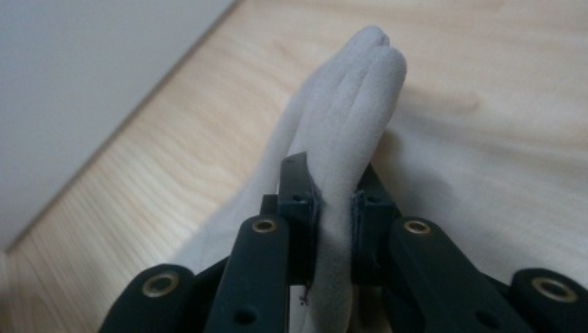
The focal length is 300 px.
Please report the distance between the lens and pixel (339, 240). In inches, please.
3.3 in
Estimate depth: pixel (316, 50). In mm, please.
196 mm
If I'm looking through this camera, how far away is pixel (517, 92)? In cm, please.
13.4 cm
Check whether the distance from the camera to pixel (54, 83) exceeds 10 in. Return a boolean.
false
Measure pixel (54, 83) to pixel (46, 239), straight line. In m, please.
0.106 m
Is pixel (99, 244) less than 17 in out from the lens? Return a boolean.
true
